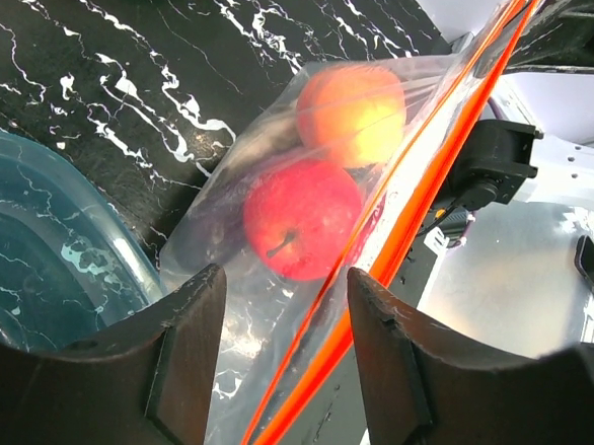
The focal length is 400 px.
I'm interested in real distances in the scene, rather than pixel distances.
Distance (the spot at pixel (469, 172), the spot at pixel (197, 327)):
39.2 centimeters
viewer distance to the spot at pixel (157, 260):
35.6 centimeters
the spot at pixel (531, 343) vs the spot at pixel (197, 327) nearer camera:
The spot at pixel (197, 327)
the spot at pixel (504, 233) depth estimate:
63.0 centimeters
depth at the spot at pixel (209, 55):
40.6 centimeters
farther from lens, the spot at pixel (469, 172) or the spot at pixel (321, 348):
The spot at pixel (469, 172)
